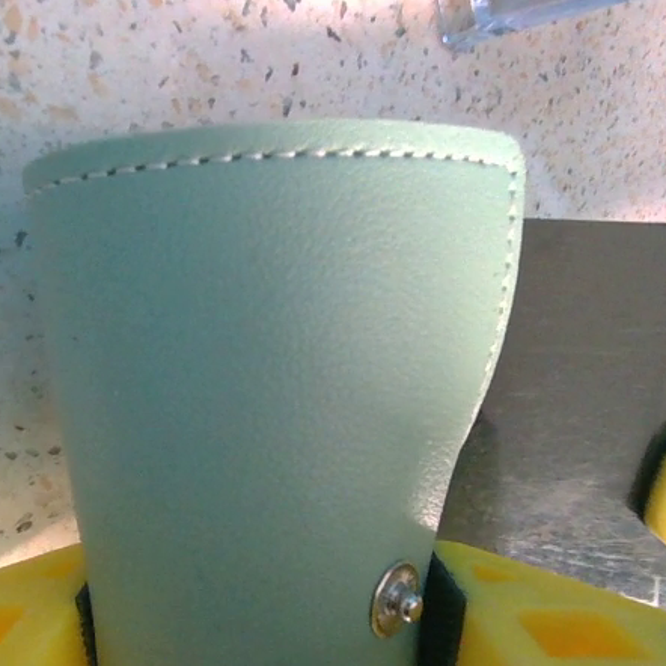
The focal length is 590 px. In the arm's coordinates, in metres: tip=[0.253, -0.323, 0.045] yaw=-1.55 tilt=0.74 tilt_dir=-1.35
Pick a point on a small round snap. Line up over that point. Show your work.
Small round snap: pixel (397, 601)
Going straight down, the gripper lands at: (271, 570)
Offset right in the picture ≈ -0.003 m
Offset up in the picture ≈ 0.013 m, after correcting for the viewing angle (in raw pixels, the point is below the landing spot)
Picture right, in the arm's axes = (cos(yaw), sin(yaw)) = (cos(-1.55), sin(-1.55)) = (0.021, -1.000)
Picture up, in the arm's axes = (-sin(yaw), cos(yaw)) = (1.000, 0.021)
Move = offset right × picture right + offset up × picture up = -0.003 × (0.021, -1.000) + 0.013 × (1.000, 0.021) = (0.013, 0.003) m
Goal = tip + move = (0.253, -0.323) + (0.013, 0.003) = (0.266, -0.320) m
Length of the move = √(0.013² + 0.003²) = 0.013 m
Lined up to begin with (within 0.02 m)? 0.013 < 0.02, so yes
